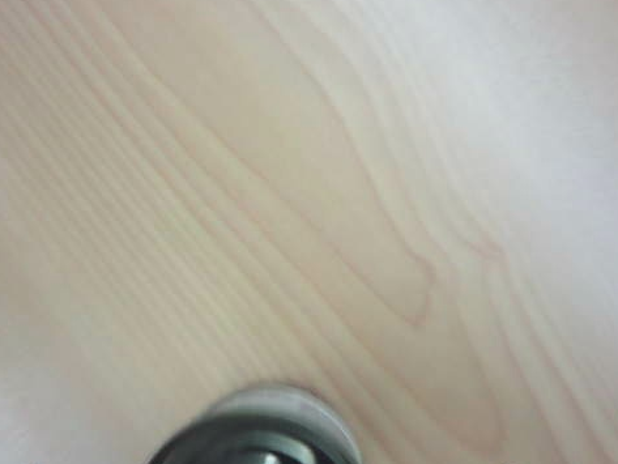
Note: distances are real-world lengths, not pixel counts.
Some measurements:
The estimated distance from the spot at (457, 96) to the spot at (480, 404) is eleven centimetres.
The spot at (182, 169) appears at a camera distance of twenty-two centimetres.
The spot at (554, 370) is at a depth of twenty-one centimetres.
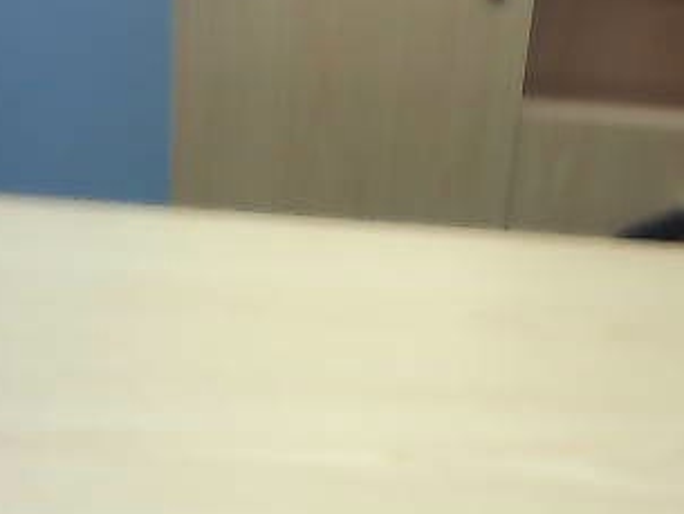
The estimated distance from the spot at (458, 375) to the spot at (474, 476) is twelve centimetres.
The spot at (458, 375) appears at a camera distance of sixty-four centimetres.
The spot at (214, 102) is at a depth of one hundred sixty-three centimetres.
